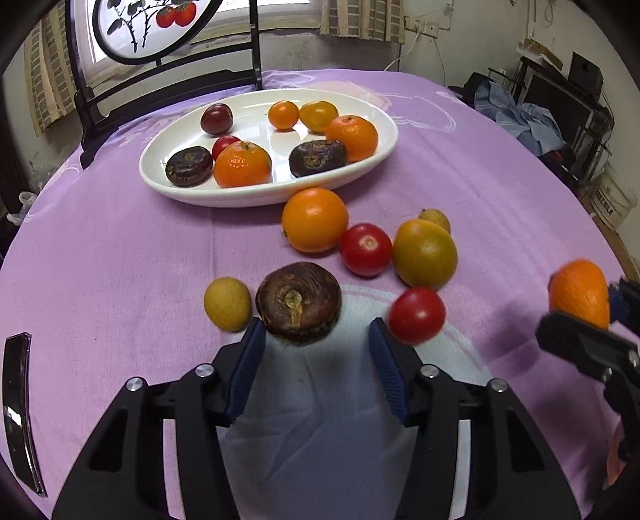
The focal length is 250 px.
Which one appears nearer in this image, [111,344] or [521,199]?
[111,344]

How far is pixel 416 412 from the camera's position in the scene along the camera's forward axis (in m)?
0.061

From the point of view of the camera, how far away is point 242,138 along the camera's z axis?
0.240 metres

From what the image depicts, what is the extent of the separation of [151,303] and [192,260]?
0.132 feet

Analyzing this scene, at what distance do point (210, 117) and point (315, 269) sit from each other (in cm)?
22.9

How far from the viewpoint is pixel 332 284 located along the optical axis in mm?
121

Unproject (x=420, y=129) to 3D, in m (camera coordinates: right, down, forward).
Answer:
(0.134, -0.172, 0.263)

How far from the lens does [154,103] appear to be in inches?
11.84

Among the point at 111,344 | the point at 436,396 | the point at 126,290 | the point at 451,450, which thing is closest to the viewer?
the point at 451,450

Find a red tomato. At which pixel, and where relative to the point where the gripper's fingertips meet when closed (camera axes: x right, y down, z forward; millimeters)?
(417, 315), offset (47, -11, -25)

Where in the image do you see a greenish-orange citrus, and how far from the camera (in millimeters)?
[425, 254], 120 millimeters

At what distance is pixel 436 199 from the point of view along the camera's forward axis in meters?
0.190

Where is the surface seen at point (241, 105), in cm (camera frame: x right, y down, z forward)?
(-10.1, -21.4, 27.4)

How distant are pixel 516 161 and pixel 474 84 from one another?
906 millimetres

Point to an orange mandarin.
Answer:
(580, 298)

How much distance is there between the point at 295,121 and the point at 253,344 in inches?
9.18

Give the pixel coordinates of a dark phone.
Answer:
(18, 416)

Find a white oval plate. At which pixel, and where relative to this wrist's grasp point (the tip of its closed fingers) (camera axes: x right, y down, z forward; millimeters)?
(362, 168), offset (31, -98, 22)

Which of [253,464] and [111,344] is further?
[111,344]

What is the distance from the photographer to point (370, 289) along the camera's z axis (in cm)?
13.9

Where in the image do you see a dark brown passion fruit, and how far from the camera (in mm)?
(298, 306), 112 mm

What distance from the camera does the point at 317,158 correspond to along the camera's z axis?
0.524 ft

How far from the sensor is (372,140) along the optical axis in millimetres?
181
